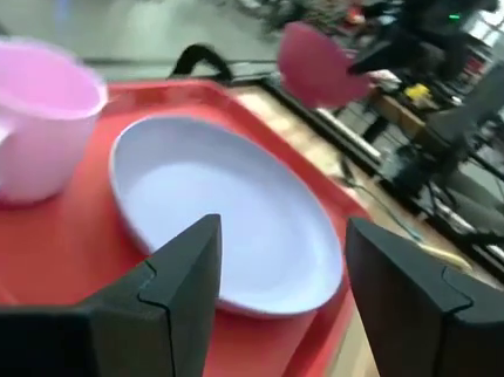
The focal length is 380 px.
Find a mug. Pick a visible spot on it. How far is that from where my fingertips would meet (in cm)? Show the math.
Where the fingertips would meet: pixel (289, 235), depth ≈ 11.0 cm
Mug: pixel (25, 120), depth ≈ 22.8 cm
Ahead = object depth − fingertip depth = 22.8 − 11.0 = 11.8 cm
Right of the fingertips ≈ -14.9 cm
Down from the fingertips ≈ -4.9 cm
Straight-line distance = √(ahead² + right² + down²) = √(11.8² + (-14.9)² + (-4.9)²) = 19.6 cm
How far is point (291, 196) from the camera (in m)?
0.465
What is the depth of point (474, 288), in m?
0.064
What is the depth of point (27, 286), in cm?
24.0
